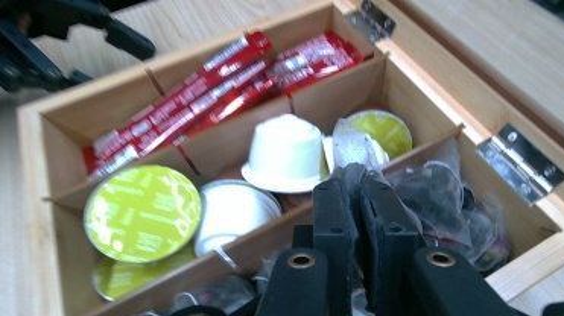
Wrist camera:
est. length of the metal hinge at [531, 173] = 37 mm
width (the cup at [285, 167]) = 41 mm
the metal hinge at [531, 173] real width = 21 mm
